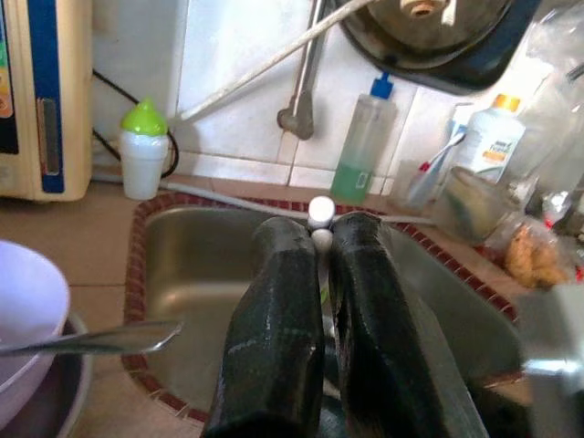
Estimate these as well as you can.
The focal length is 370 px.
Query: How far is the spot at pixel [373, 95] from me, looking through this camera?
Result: 0.576 m
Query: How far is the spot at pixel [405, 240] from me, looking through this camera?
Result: 0.590 m
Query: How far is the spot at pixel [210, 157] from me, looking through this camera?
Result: 0.562 m
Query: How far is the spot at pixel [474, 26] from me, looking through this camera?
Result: 0.518 m
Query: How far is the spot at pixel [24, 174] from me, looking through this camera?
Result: 0.336 m
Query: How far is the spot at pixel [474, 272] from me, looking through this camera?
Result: 0.509 m
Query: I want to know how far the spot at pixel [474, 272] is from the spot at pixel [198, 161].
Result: 0.430 m
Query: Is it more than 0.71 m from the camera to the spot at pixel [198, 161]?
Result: no
